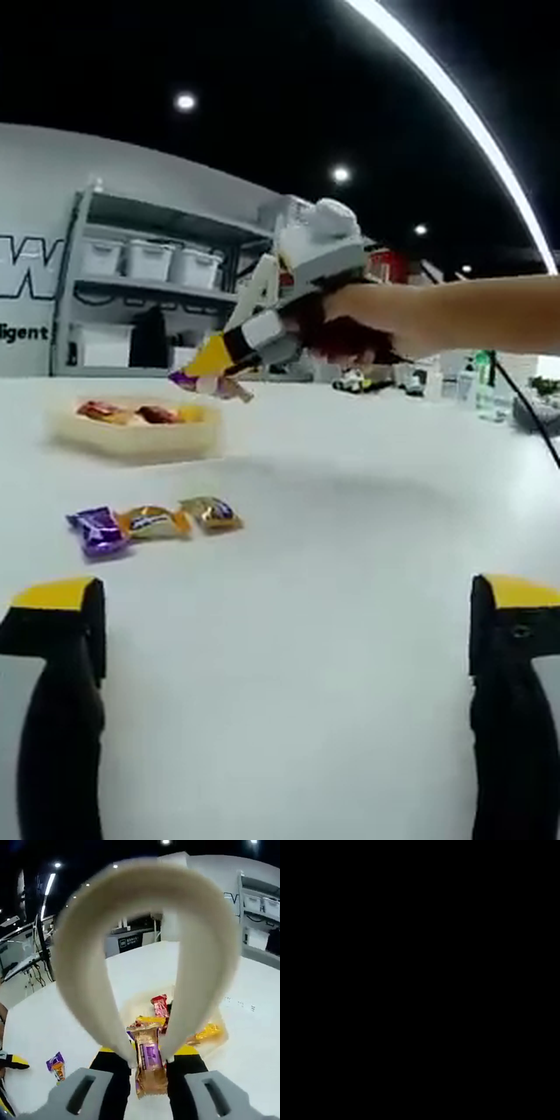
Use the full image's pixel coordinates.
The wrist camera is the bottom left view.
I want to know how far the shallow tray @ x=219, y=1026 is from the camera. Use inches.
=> 6.9 inches
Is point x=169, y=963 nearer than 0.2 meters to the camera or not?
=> nope
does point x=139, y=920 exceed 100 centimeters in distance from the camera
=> yep
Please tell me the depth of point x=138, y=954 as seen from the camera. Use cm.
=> 71.3 centimeters
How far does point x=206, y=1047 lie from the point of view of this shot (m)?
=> 0.175 meters
